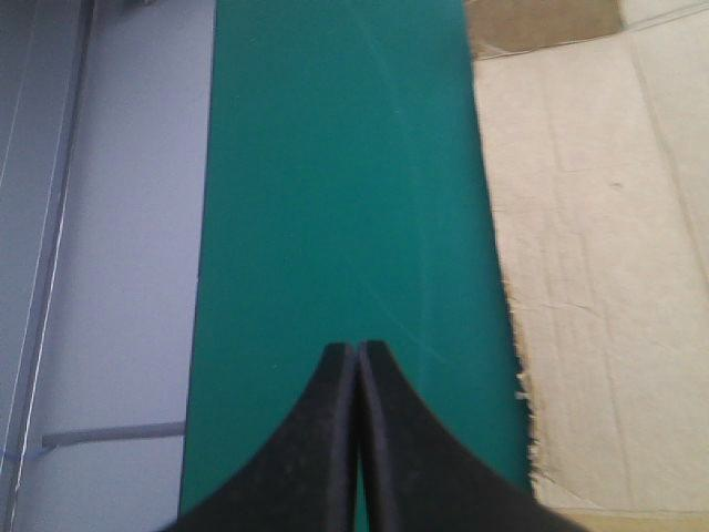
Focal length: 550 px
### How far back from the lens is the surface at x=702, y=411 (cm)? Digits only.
25.6

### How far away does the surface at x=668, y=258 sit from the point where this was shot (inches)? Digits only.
11.1

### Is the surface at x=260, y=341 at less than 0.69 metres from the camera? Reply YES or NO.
YES

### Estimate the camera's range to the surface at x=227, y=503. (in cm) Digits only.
6.4

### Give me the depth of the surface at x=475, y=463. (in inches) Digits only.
2.9

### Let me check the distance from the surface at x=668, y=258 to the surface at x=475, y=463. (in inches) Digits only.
10.1

